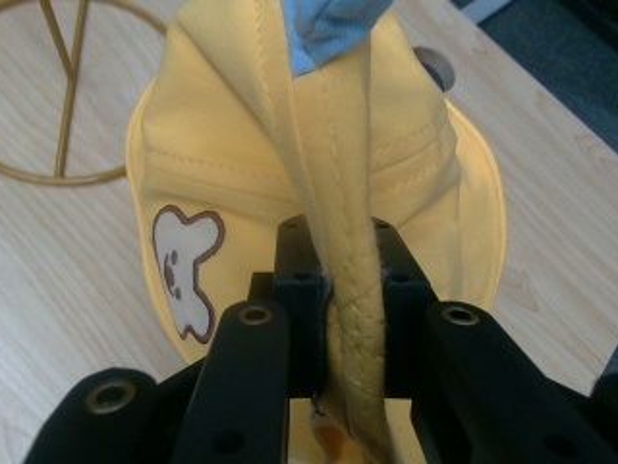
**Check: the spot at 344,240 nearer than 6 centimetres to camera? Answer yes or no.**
no

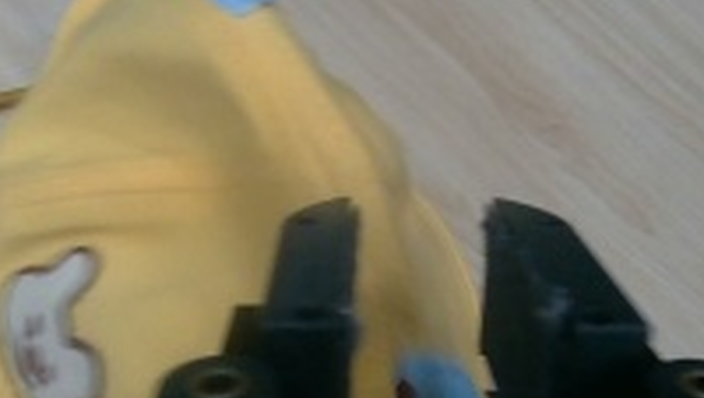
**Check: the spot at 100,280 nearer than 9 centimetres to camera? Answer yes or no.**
no

